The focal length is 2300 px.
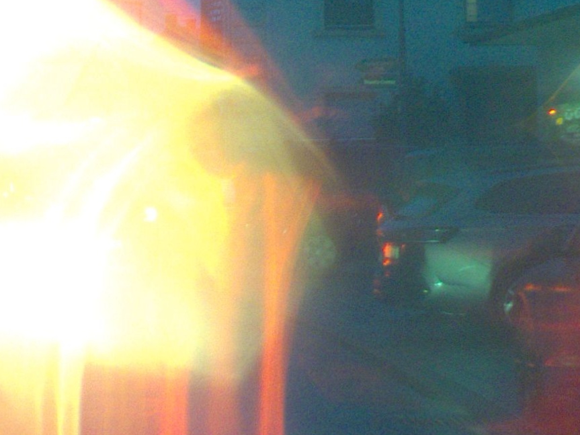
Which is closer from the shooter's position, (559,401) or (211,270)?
(559,401)

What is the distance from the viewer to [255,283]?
104 feet

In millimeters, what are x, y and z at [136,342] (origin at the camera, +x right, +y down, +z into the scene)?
(-2128, 1721, 31957)

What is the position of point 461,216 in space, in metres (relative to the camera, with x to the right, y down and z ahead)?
(1.42, -0.01, 19.07)

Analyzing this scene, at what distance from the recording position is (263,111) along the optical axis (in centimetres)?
5061

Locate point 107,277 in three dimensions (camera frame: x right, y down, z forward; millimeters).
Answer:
(-2524, 823, 31883)

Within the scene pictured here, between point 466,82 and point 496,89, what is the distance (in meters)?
0.71

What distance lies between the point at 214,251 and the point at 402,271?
13.0m

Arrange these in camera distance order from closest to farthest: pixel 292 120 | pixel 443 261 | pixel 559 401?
pixel 559 401 → pixel 443 261 → pixel 292 120

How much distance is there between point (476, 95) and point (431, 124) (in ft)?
8.47

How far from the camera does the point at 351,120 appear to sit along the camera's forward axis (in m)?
50.8

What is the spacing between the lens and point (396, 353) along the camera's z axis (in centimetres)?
1876

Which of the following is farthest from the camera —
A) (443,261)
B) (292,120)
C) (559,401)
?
(292,120)

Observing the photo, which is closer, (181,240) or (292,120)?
(181,240)

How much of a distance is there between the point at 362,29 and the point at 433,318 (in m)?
31.9

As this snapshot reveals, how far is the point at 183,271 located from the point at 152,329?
901 millimetres

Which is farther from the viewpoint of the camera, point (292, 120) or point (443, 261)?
point (292, 120)

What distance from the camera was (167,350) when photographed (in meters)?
32.0

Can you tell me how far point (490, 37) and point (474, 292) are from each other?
32330 mm

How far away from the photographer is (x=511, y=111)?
5121 cm

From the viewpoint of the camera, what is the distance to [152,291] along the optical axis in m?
32.0

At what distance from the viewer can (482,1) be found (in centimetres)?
5084

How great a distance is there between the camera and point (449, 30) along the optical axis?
50.8 meters
